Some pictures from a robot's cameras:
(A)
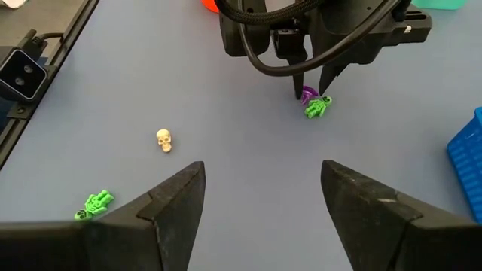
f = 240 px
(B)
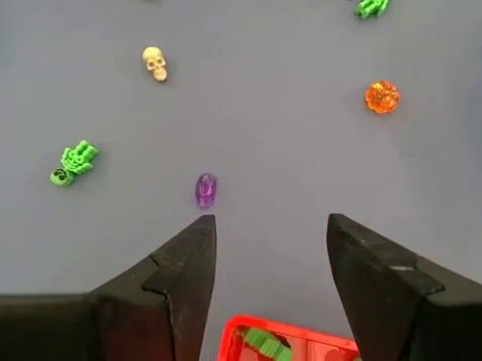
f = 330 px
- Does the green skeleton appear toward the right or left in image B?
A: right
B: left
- B
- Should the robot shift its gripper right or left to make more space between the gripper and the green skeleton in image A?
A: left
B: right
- A
